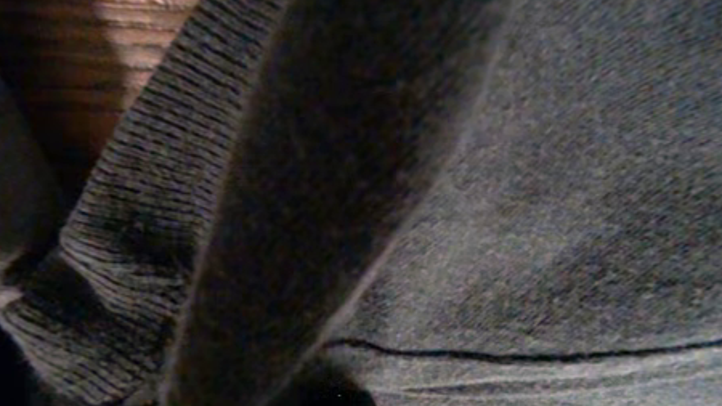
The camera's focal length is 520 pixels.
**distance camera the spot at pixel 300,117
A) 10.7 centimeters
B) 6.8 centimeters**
B) 6.8 centimeters

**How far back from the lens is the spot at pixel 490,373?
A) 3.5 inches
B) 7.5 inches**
A) 3.5 inches

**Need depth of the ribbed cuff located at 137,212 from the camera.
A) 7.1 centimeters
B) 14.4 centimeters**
A) 7.1 centimeters

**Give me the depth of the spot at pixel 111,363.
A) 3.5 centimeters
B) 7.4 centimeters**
B) 7.4 centimeters

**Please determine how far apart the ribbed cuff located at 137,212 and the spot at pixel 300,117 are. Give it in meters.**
0.026 meters

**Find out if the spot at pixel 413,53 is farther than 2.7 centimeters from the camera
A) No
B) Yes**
B) Yes

